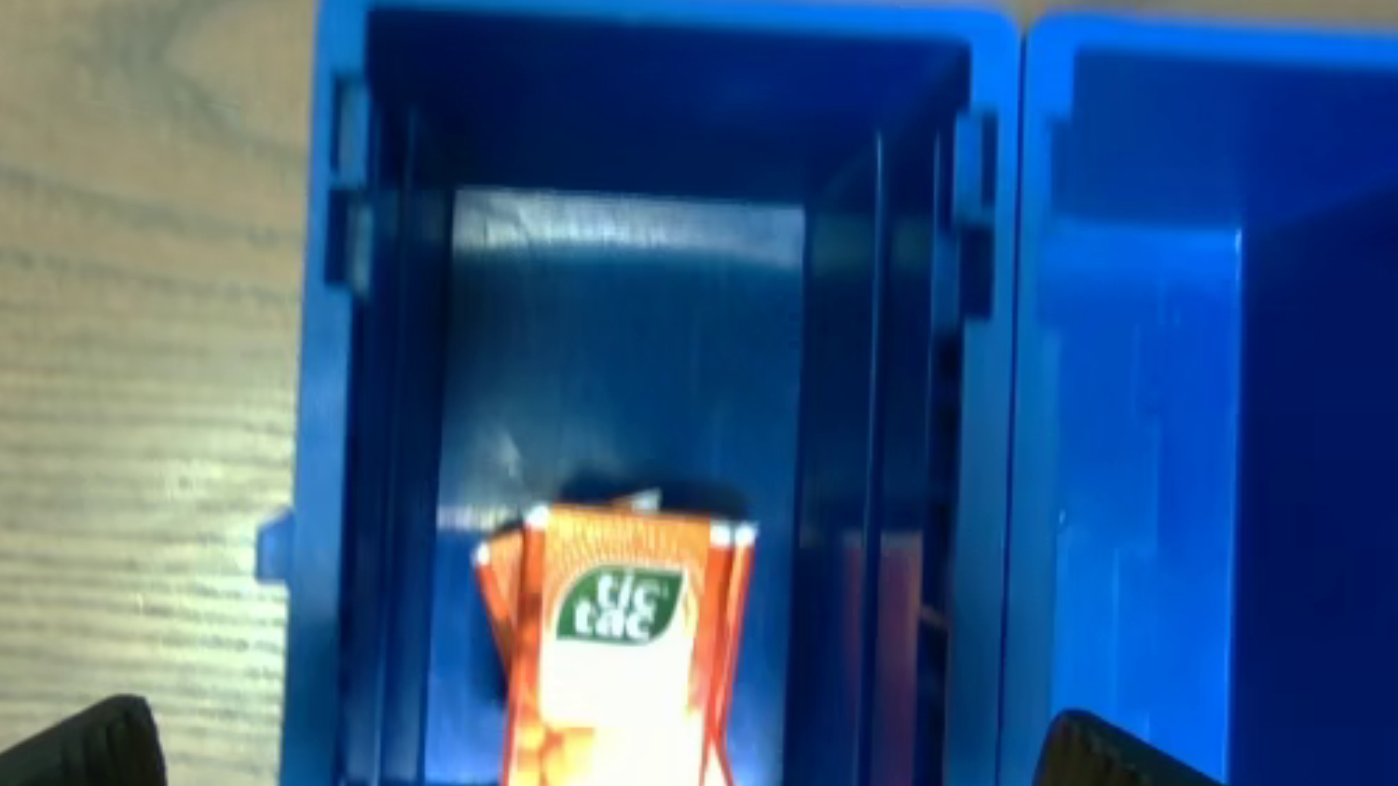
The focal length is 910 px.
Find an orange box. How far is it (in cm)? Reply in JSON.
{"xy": [627, 569], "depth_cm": 15.6}
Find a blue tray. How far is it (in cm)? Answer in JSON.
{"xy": [694, 225], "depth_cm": 20.4}
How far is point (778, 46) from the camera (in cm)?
13.0
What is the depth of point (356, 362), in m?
0.126
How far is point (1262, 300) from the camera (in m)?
0.200
